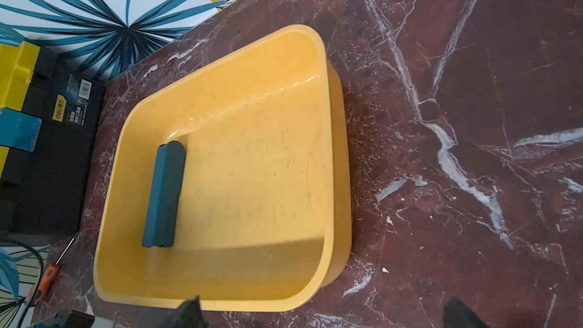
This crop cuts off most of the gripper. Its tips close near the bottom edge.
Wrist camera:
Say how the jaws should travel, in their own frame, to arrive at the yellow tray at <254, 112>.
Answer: left by 90 millimetres, down by 53 millimetres and forward by 314 millimetres
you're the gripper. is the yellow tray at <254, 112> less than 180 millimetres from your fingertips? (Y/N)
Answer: N
